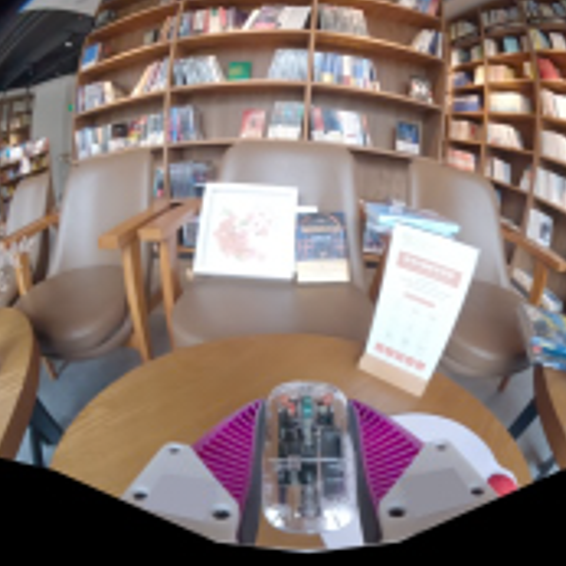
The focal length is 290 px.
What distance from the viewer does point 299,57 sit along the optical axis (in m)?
1.323

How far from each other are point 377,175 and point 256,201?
1.449 metres

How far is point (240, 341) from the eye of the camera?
1.489 ft

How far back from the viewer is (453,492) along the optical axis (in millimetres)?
57

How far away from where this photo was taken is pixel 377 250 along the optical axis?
1721 millimetres

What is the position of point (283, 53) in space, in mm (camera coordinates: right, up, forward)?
(-39, 1392, 1313)

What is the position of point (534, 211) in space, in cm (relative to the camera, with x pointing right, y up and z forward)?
(204.6, 63.0, 159.7)

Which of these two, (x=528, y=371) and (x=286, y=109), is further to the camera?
(x=286, y=109)

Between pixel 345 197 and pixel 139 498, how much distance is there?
3.083ft

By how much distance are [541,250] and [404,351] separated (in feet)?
2.964

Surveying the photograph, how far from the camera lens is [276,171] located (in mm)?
907

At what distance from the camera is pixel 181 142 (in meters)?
1.610

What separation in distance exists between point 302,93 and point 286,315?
166.7cm

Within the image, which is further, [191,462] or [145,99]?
[145,99]

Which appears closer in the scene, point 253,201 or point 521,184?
point 253,201

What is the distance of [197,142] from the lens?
5.335 feet

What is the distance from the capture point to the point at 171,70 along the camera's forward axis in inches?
52.21

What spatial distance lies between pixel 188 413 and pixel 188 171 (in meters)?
1.722

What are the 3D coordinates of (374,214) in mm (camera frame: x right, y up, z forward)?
(220, 170, 661)

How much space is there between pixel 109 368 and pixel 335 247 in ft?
3.535

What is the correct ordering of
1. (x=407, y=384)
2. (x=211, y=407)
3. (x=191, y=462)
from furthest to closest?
(x=407, y=384), (x=211, y=407), (x=191, y=462)

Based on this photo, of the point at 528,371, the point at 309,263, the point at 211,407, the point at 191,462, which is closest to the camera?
the point at 191,462

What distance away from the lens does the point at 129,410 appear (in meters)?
0.311
